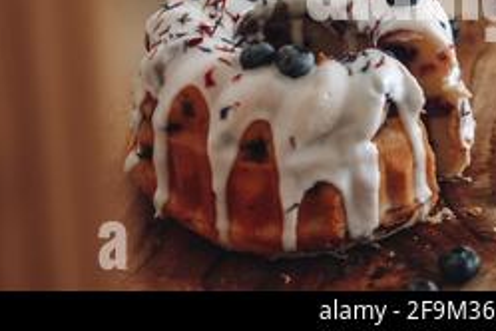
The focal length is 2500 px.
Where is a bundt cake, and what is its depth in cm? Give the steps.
Position in the image: (297, 102)
Edges: (134, 126), (461, 78)
Size in the image = √((461 - 134)² + (126 - 78)²) = 331 px
Real size ≈ 15.7 cm
Distance = focal length × real size / size in the image = 2500 × 15.7 / 331 = 118.6 cm
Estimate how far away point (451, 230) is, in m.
1.212
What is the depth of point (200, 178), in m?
1.190
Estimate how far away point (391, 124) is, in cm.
118.9
